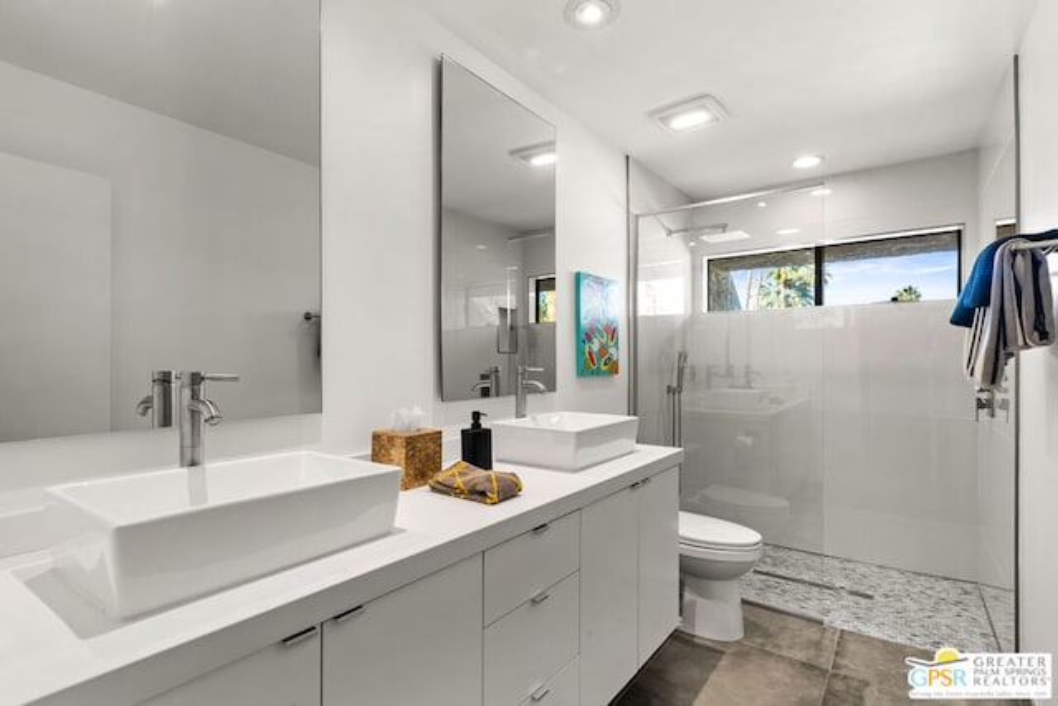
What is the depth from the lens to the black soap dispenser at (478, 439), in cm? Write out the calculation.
Edges: (476, 410), (476, 467)
True size across the view ~ 18.0 cm
Apparent size = 467 - 410 = 57 px
Focal length ~ 540 px
Distance from the camera = focal length * true size / apparent size = 540 * 18.0 / 57 = 170.5 cm
